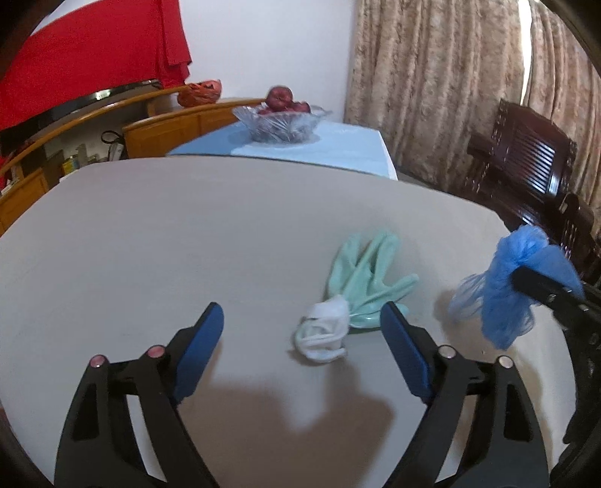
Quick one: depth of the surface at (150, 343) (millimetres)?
141 millimeters
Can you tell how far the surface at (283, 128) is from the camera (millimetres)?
497 millimeters
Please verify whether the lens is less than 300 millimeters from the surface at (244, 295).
Yes
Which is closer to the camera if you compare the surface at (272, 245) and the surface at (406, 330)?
The surface at (406, 330)
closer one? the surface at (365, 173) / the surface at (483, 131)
The surface at (365, 173)
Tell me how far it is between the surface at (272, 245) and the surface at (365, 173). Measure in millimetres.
277 millimeters
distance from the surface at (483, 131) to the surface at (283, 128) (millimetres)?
1732 millimeters
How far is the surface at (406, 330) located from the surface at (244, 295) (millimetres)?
137 millimeters
